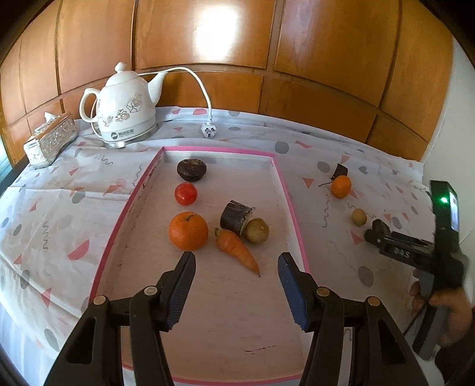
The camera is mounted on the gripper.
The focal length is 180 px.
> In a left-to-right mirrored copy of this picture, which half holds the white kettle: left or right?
right
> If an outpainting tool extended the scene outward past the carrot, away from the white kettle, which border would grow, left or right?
right
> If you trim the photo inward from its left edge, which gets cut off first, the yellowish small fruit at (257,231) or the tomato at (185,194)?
the tomato
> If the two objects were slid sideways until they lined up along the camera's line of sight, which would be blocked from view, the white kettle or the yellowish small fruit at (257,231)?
the white kettle
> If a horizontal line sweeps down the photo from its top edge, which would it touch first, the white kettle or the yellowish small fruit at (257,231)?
the white kettle
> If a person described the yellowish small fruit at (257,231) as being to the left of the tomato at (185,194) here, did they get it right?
no
